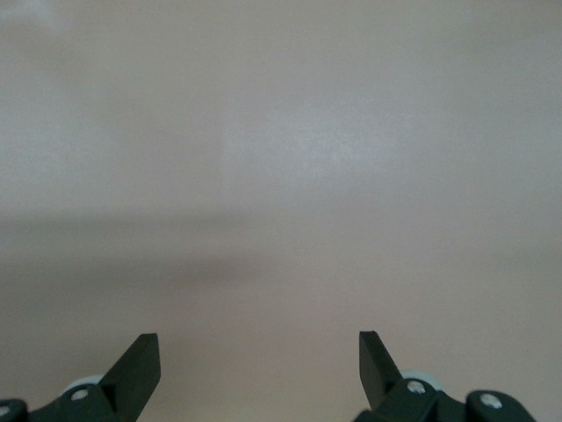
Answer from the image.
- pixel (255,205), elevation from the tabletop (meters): 0.000
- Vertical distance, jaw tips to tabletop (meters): 0.457
